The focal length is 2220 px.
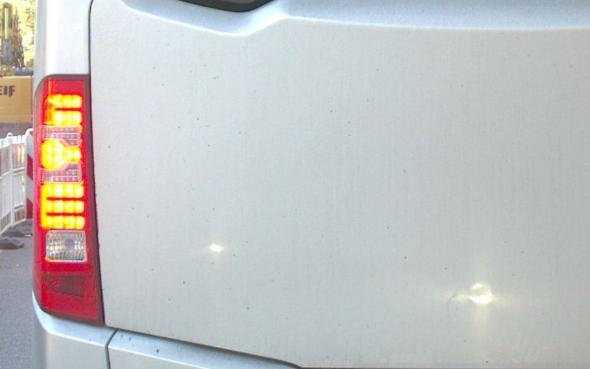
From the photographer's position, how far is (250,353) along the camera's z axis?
19.9ft

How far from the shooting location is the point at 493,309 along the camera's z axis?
20.0 feet

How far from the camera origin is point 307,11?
6.22m

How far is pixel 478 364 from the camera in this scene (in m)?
6.06

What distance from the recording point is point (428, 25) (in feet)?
19.7
